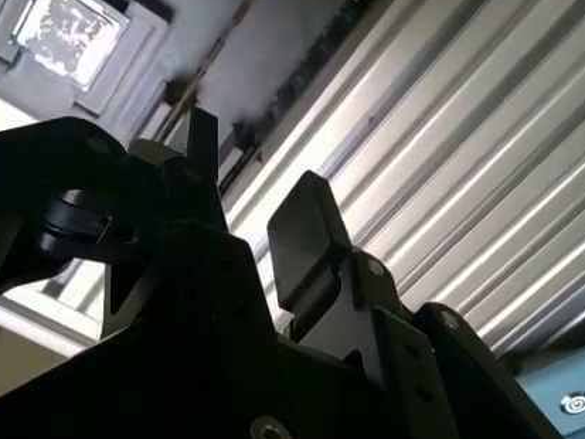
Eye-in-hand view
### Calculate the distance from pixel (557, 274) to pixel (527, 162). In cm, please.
7.7 cm

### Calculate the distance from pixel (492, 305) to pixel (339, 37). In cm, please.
18.6 cm

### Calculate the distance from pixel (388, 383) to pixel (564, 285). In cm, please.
28.3 cm

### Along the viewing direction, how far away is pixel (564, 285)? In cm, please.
33.3 cm

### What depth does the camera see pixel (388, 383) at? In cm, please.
8.6 cm

